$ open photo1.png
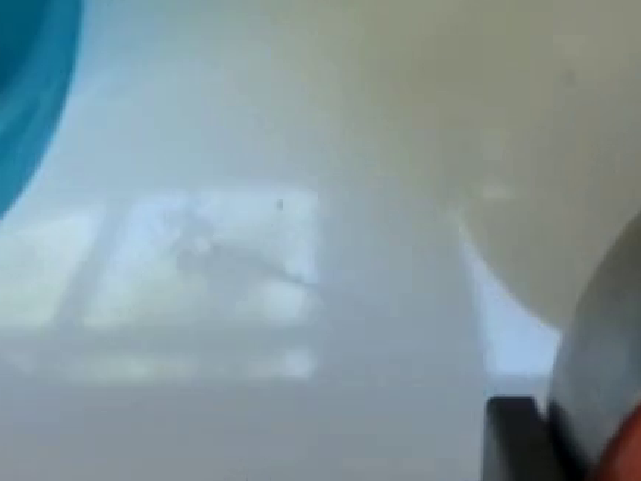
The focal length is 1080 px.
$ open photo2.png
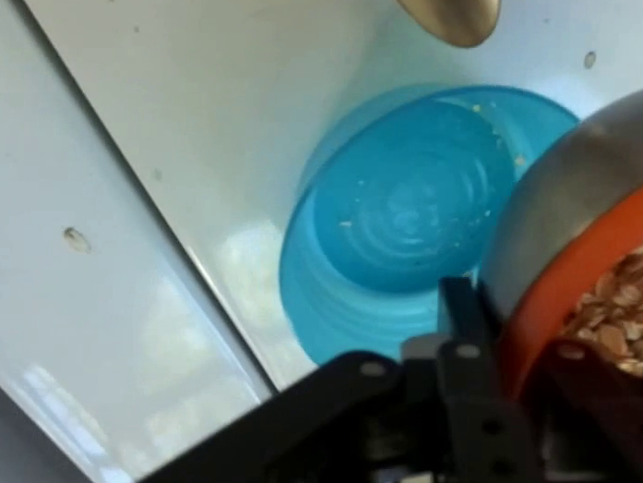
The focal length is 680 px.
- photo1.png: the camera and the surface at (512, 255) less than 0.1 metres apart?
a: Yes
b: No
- b
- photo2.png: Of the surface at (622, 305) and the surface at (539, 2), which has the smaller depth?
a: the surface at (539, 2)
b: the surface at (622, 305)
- b
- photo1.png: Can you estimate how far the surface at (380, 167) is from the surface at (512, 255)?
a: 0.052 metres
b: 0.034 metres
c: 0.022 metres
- b
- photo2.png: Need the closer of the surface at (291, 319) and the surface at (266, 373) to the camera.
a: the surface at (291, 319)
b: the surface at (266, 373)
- a
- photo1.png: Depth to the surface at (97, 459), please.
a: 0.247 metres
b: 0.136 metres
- a
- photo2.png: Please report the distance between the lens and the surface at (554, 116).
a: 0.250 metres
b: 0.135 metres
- a
